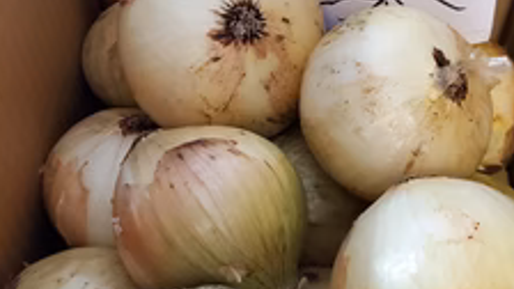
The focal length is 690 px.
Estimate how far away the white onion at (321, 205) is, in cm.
38.4
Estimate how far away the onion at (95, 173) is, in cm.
36.0
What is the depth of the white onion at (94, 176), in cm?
36.0
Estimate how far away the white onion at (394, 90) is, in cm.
33.0
